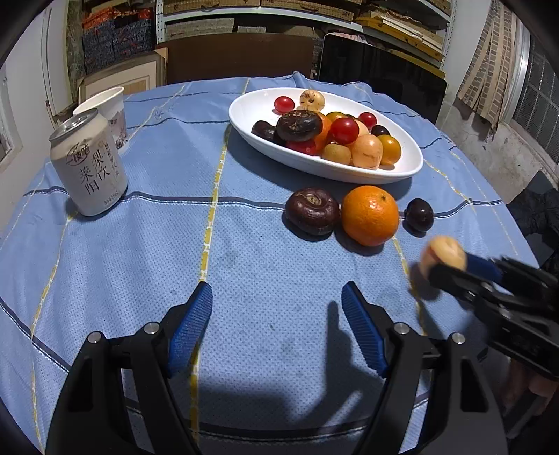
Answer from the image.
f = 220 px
If the camera turned toward the paper cup and badly overshot, from which edge of the view would the paper cup leave, left or right?
Answer: right
If x-coordinates increased from the right edge toward the left edge, would the paper cup have a higher x-coordinate than the orange at column 369, row 210?
Answer: yes
